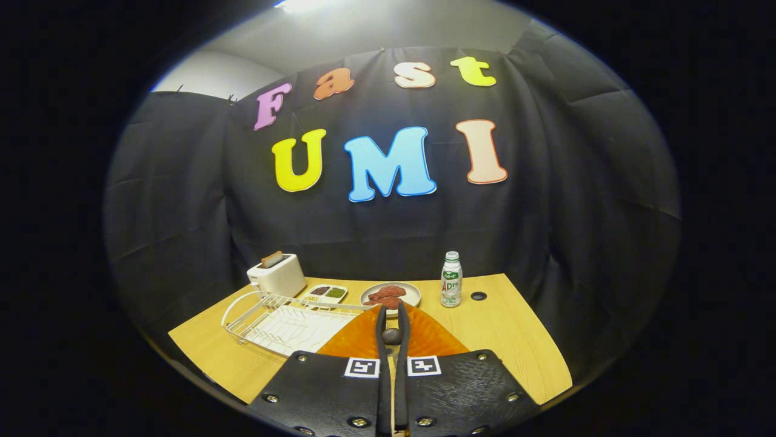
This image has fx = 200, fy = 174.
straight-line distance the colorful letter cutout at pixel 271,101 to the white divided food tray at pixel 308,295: 1.178 m.
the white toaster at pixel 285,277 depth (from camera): 0.632 m.
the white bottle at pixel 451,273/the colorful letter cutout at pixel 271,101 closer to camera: The white bottle.
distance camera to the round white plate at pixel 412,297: 0.621 m.
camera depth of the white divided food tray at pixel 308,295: 0.647 m.
